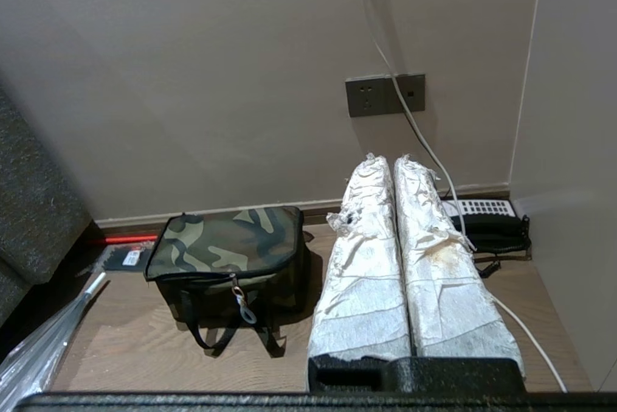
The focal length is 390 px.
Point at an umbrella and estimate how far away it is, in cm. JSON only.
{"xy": [22, 377], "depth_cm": 79.4}
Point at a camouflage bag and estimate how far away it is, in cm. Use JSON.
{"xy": [227, 268], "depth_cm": 79.2}
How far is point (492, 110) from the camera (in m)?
0.914
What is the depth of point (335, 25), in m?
0.788
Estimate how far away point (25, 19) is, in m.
0.768
